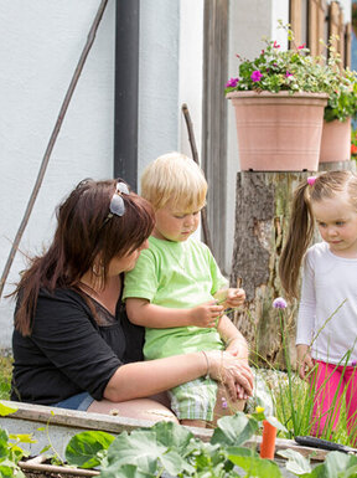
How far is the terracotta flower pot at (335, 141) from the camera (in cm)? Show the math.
Edge pixels: (335, 120), (335, 162)
Real span ≈ 27.7 cm
Span in pixels = 162 - 120 = 42 px
Focal length ≈ 940 px
Depth = focal length * real span / span in pixels = 940 * 27.7 / 42 = 620.0 cm
